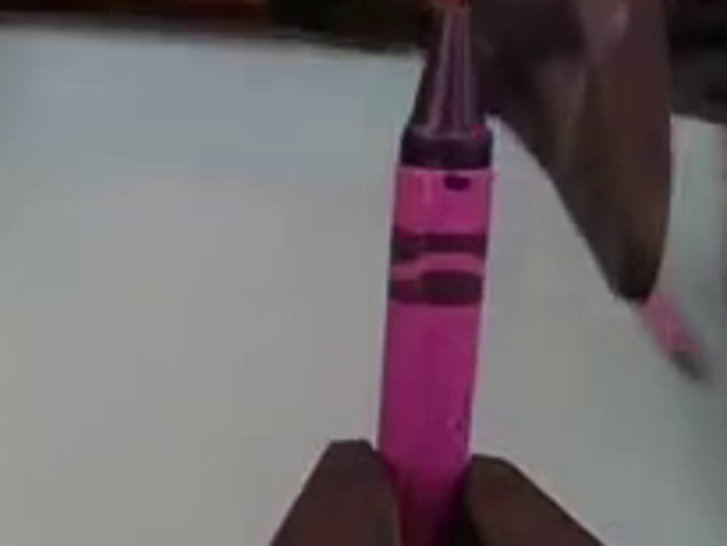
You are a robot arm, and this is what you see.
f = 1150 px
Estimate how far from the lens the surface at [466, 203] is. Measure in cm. 9.7
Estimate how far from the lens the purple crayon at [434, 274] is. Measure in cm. 9.7
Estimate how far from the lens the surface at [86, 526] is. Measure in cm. 33.9
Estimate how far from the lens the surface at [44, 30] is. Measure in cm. 55.2
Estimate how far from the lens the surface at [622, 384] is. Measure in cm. 39.9
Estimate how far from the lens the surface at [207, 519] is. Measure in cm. 34.4
